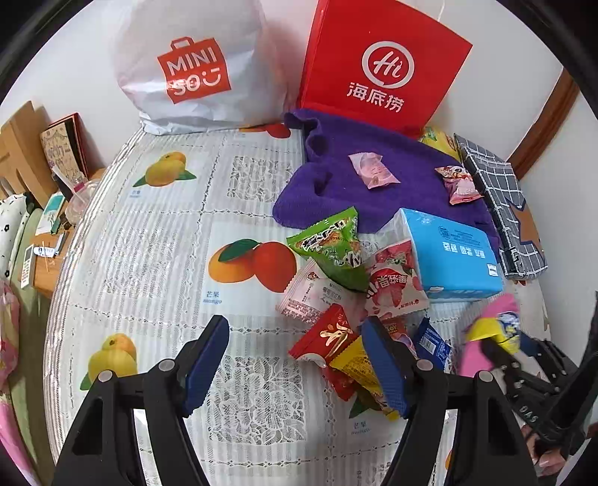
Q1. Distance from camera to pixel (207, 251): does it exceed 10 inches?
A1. no

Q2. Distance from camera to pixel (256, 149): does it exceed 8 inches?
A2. yes

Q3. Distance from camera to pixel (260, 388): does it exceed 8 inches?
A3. no

